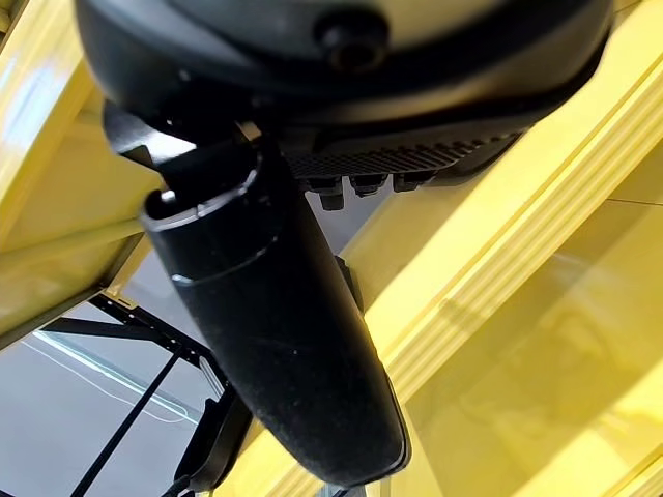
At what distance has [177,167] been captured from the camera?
57mm

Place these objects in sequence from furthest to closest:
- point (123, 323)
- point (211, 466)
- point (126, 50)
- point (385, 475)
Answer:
point (123, 323) > point (211, 466) > point (385, 475) > point (126, 50)

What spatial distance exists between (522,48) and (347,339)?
0.203 feet

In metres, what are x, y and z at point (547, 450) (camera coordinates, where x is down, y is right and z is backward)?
(0.296, 0.326, -0.468)

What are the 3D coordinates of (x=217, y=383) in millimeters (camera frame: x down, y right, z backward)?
(310, -280, -753)

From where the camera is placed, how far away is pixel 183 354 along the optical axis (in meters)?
0.777

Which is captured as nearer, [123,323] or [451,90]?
[451,90]

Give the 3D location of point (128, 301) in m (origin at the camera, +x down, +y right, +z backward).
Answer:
(0.106, -0.472, -0.721)

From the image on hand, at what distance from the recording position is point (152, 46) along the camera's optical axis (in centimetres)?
4.4

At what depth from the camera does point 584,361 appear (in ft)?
1.659

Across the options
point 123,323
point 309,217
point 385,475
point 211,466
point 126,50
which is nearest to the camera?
point 126,50

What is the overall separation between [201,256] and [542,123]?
426 millimetres

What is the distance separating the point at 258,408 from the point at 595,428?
0.575 m

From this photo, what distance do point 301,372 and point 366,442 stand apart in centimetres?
2.9

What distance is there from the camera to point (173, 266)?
6.3cm

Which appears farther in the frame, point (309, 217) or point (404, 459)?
point (404, 459)

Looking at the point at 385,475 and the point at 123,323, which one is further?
the point at 123,323

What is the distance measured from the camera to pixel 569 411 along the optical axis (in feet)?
1.573

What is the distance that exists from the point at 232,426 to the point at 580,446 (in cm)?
52.2

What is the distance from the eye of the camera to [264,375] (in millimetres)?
70

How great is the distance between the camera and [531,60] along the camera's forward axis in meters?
0.050

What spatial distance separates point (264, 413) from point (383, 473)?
0.132ft

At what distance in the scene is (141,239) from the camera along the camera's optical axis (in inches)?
26.29
